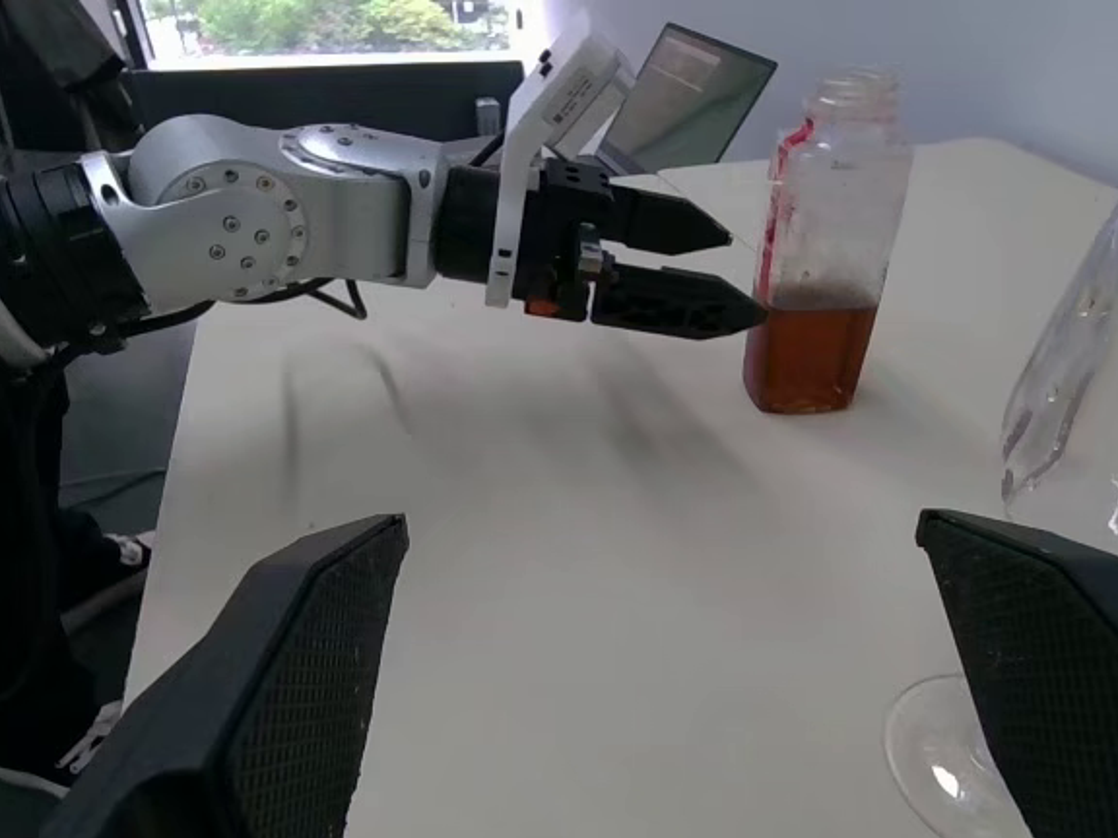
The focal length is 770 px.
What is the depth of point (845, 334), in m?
0.368
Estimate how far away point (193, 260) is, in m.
0.293
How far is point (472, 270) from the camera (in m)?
0.337
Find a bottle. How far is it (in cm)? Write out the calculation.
Pixel: (837, 198)
Edges: (791, 412), (864, 71)
Apparent size = √((864 - 791)² + (412 - 71)²) = 349 px
True size ≈ 15.6 cm
Distance from the camera = focal length · true size / apparent size = 770 · 15.6 / 349 = 34.4 cm
